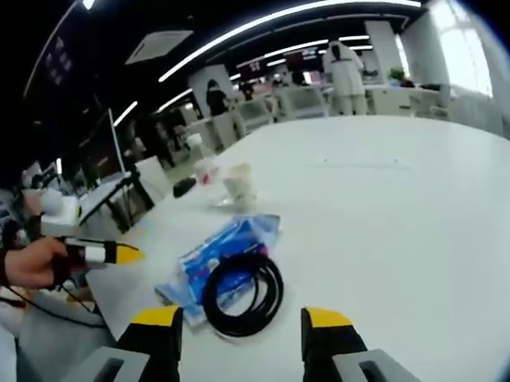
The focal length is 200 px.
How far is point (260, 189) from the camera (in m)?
0.47
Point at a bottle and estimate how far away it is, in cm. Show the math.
Pixel: (207, 177)
Opposite edges: (194, 173), (217, 166)
Size in pixels = √((217 − 194)² + (173 − 166)²) = 24 px
Real size ≈ 5.4 cm
Distance from the camera = focal length × real size / size in pixels = 200 × 5.4 / 24 = 45.0 cm
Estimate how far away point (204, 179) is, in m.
0.43
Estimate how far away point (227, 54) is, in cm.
385.9
